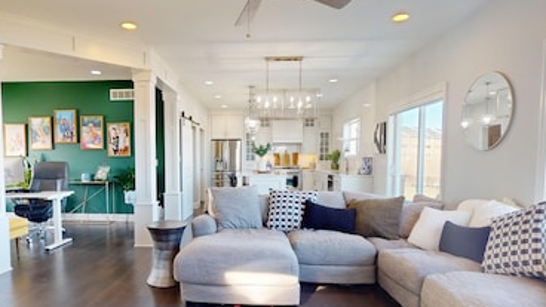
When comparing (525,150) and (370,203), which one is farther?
(370,203)

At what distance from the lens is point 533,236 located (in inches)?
93.9

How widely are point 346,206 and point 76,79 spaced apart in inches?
205

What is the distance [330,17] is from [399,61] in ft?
7.38

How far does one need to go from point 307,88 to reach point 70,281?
5.65 m

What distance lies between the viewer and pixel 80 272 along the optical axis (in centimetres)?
338

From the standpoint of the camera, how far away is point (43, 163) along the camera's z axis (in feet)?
17.4

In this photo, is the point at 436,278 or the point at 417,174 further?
the point at 417,174

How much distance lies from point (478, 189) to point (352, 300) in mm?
1805

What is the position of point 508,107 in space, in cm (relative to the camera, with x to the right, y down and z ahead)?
(205, -38, 341)

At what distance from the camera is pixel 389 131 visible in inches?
239

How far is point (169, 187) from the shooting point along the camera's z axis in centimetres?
551

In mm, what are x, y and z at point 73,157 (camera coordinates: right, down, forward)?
(-3813, 92, 6173)

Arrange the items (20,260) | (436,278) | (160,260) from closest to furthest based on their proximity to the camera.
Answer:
(436,278)
(160,260)
(20,260)

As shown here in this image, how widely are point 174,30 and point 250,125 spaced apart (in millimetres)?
5624

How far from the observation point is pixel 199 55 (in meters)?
4.85

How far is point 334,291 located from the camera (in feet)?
10.4

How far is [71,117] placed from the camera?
6.13 meters

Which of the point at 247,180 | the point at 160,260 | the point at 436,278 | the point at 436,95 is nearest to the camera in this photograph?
the point at 436,278

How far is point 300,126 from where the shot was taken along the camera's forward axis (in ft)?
33.0

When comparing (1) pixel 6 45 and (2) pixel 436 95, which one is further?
(2) pixel 436 95

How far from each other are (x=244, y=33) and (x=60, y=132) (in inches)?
169

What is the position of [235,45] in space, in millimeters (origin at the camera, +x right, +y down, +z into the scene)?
(-516, -1346, 4468)
